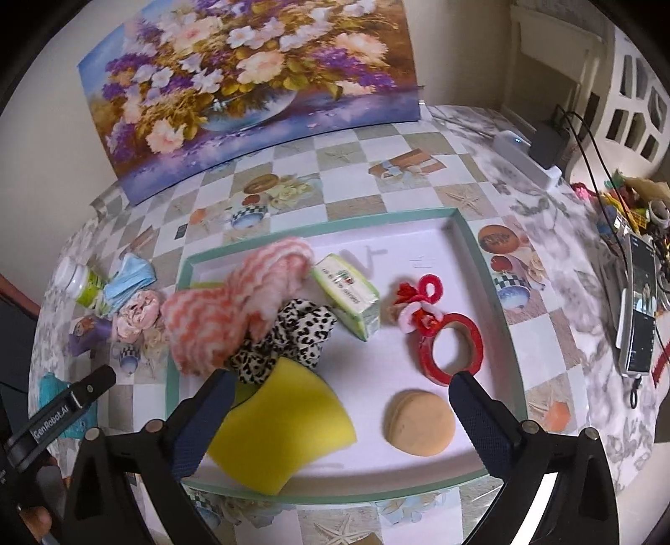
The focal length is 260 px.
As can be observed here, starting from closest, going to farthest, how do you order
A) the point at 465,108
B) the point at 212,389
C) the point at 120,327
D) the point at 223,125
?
1. the point at 212,389
2. the point at 120,327
3. the point at 223,125
4. the point at 465,108

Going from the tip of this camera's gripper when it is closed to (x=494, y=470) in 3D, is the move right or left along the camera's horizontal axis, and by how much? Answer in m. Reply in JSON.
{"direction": "right", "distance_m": 0.050}

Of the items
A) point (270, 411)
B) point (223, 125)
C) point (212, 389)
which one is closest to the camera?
point (212, 389)

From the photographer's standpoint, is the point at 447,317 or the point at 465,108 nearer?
the point at 447,317

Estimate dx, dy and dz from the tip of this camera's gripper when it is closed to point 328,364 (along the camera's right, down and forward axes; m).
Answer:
(-0.010, 0.021, 0.078)

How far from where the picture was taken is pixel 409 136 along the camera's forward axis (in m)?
0.332

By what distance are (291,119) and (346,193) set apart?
19.1 cm

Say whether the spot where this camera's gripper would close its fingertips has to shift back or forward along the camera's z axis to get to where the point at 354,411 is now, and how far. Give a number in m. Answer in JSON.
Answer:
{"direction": "forward", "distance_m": 0.059}

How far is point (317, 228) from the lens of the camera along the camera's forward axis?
0.790ft

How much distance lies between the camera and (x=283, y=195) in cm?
30.7

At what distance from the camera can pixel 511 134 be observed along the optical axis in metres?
0.281

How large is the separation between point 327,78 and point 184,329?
398mm

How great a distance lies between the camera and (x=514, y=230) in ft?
0.781

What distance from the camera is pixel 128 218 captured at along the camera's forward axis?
1.257ft

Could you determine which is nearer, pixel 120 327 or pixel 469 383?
pixel 469 383

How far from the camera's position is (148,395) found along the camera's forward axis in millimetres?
218

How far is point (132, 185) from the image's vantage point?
1.179ft

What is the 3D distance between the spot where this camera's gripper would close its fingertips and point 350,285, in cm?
5.5

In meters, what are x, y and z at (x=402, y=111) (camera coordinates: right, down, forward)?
(0.105, -0.308, 0.342)

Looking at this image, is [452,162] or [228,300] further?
[452,162]

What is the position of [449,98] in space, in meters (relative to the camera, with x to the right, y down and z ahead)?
(0.228, -0.410, 0.382)

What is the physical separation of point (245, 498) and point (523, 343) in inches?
10.54

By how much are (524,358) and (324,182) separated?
301mm

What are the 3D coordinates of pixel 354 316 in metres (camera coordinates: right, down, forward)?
(0.009, 0.013, 0.156)

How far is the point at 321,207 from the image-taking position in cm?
28.8

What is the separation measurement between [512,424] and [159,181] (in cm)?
57.5

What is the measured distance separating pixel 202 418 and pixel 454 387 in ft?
0.330
